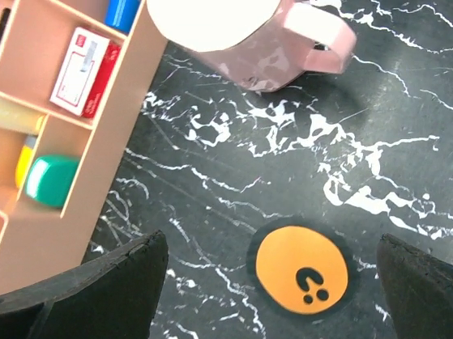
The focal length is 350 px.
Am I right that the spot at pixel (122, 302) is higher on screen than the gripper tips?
no
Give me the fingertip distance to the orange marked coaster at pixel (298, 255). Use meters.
about 0.133 m
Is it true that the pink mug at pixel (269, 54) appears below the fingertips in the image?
no
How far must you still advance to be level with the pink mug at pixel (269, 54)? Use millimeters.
about 108 mm
